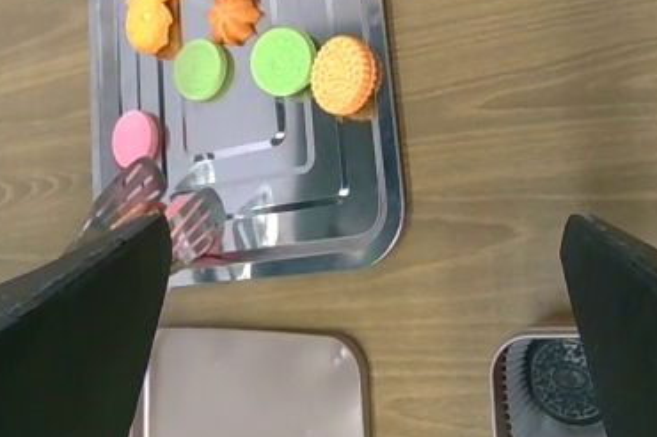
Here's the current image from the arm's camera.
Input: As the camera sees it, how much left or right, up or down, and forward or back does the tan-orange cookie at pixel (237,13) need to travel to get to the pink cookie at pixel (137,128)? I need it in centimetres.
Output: left: 8.1, down: 7.8, forward: 3.9
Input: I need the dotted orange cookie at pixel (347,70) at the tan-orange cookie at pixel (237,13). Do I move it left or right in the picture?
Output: left
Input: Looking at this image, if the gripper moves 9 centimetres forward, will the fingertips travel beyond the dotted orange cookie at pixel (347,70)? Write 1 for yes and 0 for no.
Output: 0
